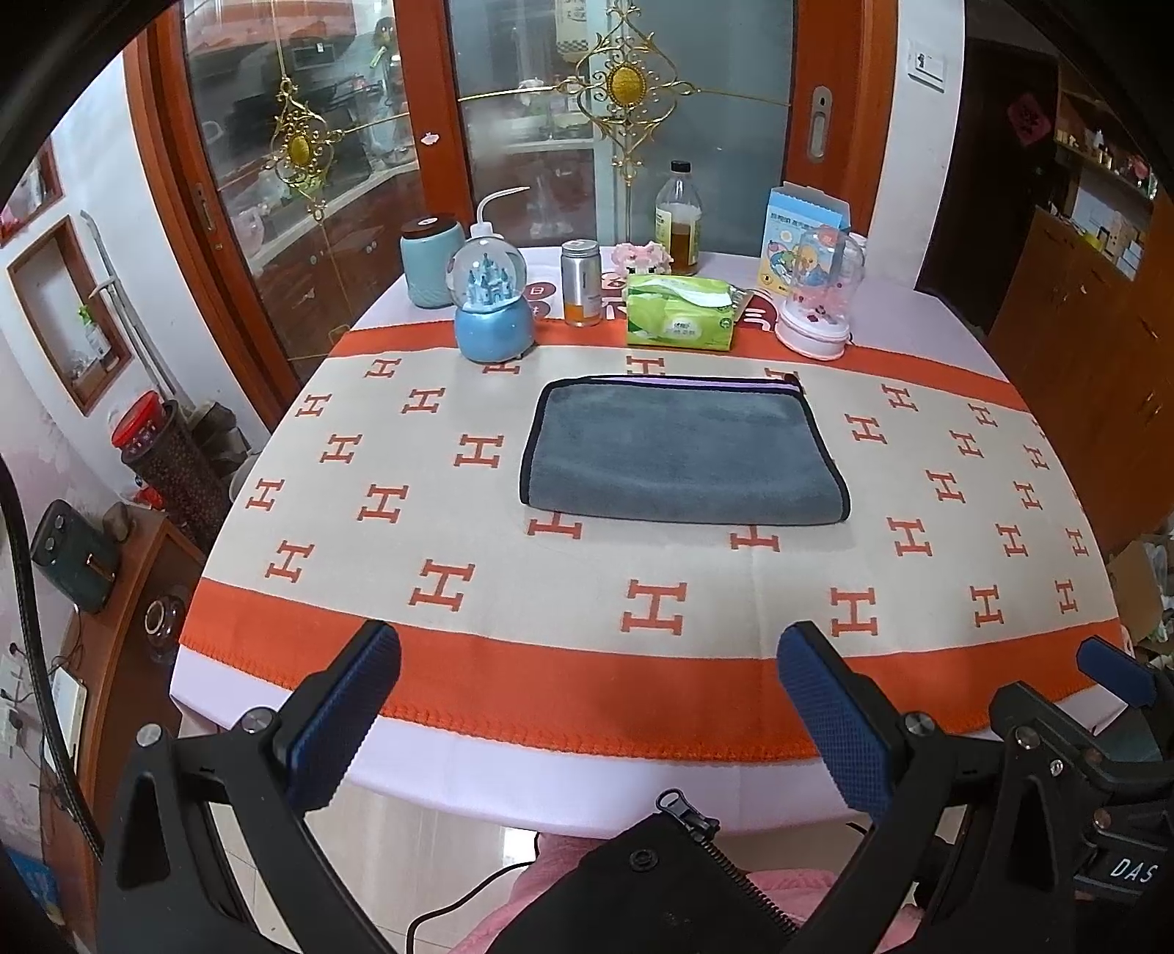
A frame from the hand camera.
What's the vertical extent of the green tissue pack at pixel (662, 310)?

7.2 centimeters.

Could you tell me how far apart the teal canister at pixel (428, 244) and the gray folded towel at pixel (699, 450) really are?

49.4 centimeters.

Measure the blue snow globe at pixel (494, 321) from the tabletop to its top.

14.2 centimeters.

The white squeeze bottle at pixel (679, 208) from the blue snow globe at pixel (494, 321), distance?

36.6 centimeters.

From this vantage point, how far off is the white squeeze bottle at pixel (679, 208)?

59.2 centimeters.

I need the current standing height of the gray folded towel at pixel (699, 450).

3.1 centimeters.

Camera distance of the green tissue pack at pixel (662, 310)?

50.9 centimeters.

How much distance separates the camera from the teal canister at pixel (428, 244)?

56.4 centimeters.

